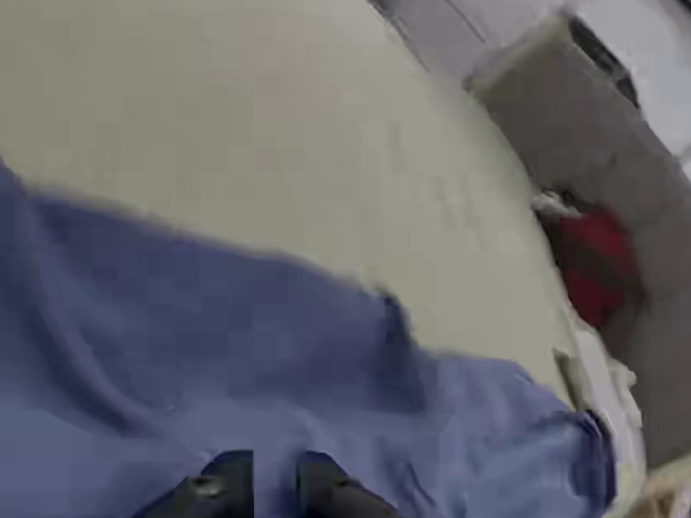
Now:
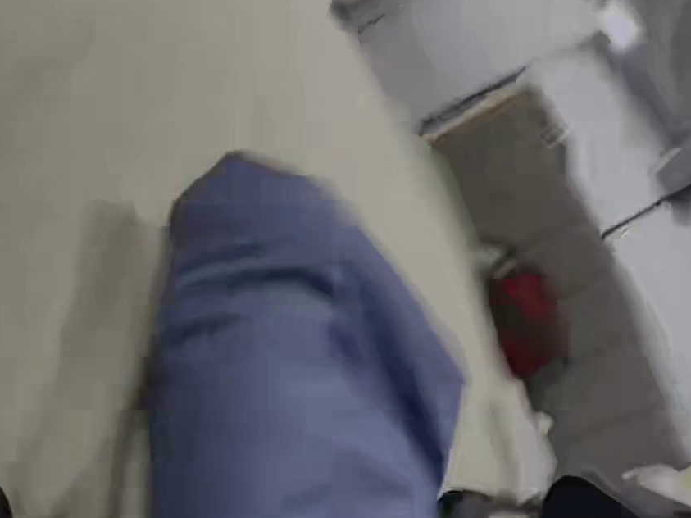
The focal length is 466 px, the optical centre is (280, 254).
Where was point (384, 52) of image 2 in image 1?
[415, 12]
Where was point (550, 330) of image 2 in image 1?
[628, 273]
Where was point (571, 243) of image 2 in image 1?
[638, 175]
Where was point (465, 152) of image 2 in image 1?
[517, 97]
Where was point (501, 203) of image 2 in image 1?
[559, 145]
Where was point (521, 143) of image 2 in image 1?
[573, 80]
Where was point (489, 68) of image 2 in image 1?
[529, 10]
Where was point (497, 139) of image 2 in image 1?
[544, 80]
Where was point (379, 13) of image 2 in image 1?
out of view
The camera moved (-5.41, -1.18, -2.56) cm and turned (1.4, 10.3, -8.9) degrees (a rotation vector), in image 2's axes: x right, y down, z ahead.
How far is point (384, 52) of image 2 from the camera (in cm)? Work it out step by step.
Match in image 1: (415, 12)
Lens distortion: too large to triangulate
Estimated depth ≈ 304.9 cm
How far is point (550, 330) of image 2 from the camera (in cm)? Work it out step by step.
Match in image 1: (628, 273)
Lens distortion: too large to triangulate
Estimated depth ≈ 87.6 cm
